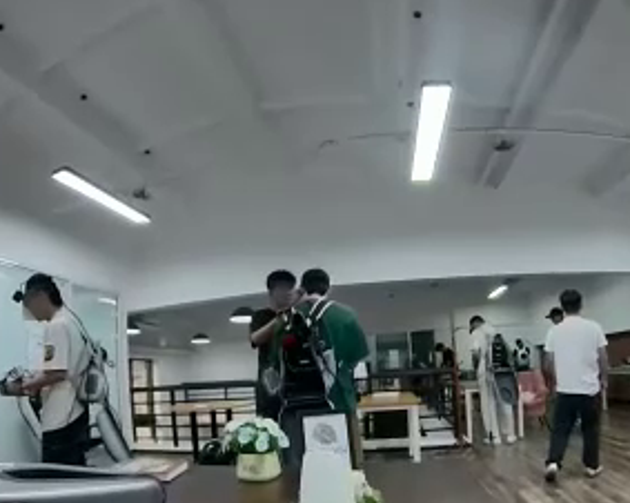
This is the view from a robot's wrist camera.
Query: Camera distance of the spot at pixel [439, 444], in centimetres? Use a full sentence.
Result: The distance from the camera to the spot at pixel [439, 444] is 324.0 cm.
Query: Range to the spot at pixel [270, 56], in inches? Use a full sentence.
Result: The spot at pixel [270, 56] is at a depth of 116.0 in.
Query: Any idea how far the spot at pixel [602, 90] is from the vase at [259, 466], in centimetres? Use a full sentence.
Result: The vector from the spot at pixel [602, 90] to the vase at [259, 466] has a length of 407.3 cm.
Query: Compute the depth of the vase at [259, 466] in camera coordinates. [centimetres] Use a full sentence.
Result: The camera is separated from the vase at [259, 466] by 80.4 cm.
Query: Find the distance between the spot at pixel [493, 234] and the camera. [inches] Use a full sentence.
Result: The spot at pixel [493, 234] lies at roughly 157.7 in from the camera.
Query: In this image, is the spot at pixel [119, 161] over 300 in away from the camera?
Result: no
